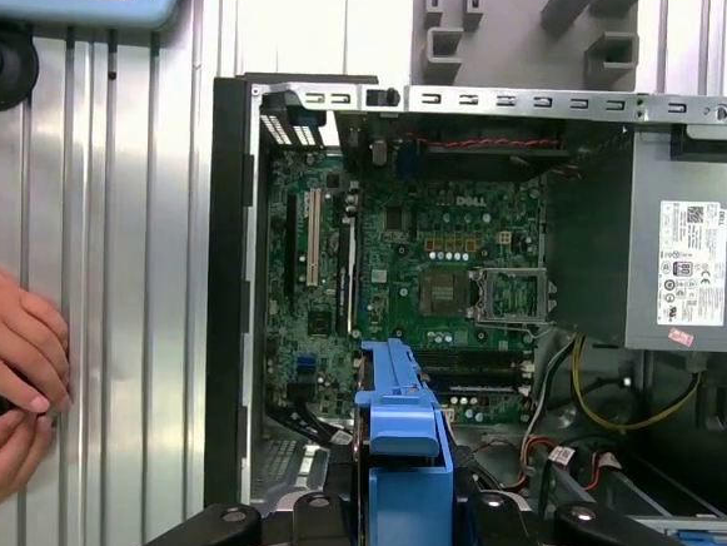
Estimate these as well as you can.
(1) Distance of the surface at <145, 233> relative to the surface at <498, 223>? Report lengths in inches.
Solution: 12.9 inches.
(2) Distance of the surface at <488, 92> relative to the surface at <473, 100>? Report lengths in inches.
Solution: 0.4 inches.
(3) Distance of the surface at <71, 39> relative to the surface at <419, 31>? Report lengths in inches.
Solution: 12.9 inches.
(4) I'd like the distance from the camera to the surface at <419, 31>. Report lengths in inches.
Solution: 18.2 inches.
(5) At what distance from the camera does the surface at <473, 100> appear? Report lengths in inches.
Solution: 11.5 inches.
(6) depth of the surface at <498, 223> relative to the surface at <488, 92>, how much more
Report lengths in inches.
Solution: 6.1 inches.
(7) Checking: how far is the surface at <145, 233> from my camera right now? Report lengths in inches.
Solution: 18.4 inches.
(8) What's the distance to the surface at <85, 26> from the camera position? Report lengths in inches.
Solution: 18.4 inches.
